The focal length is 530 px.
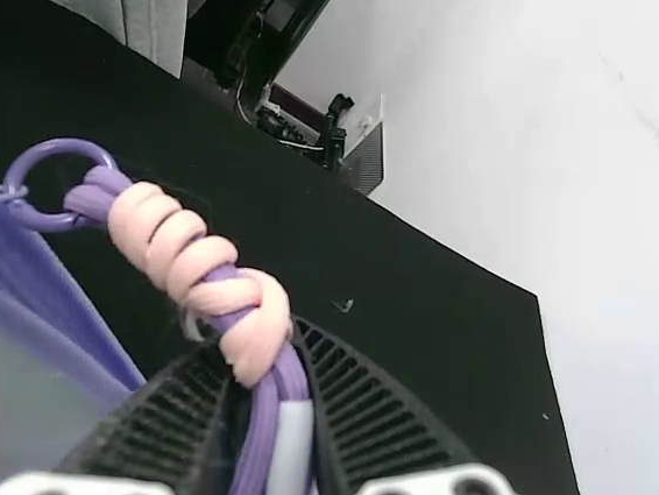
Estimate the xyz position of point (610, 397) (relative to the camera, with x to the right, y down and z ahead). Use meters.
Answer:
(0.341, 0.182, 0.660)

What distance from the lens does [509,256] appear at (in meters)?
0.904

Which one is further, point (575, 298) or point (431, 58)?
point (431, 58)

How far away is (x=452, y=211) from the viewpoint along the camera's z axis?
1097mm

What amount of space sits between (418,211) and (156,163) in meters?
0.831

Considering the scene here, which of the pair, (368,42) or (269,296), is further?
(368,42)

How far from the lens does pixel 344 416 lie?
94mm

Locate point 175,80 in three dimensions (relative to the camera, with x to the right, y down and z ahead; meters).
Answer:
(-0.157, -0.170, 0.531)

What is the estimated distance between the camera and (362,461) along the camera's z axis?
0.283ft

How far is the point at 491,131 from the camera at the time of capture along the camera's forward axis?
1.095 meters

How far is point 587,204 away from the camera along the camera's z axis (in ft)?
2.648

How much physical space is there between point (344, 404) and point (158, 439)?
0.106ft

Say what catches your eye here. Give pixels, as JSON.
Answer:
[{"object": "cord", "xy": [252, 336]}]

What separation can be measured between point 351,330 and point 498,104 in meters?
0.808

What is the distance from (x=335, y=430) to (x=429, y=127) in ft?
4.279

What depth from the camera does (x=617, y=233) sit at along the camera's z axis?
744 mm

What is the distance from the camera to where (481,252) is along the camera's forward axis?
3.172 ft

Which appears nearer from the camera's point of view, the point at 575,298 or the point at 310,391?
the point at 310,391
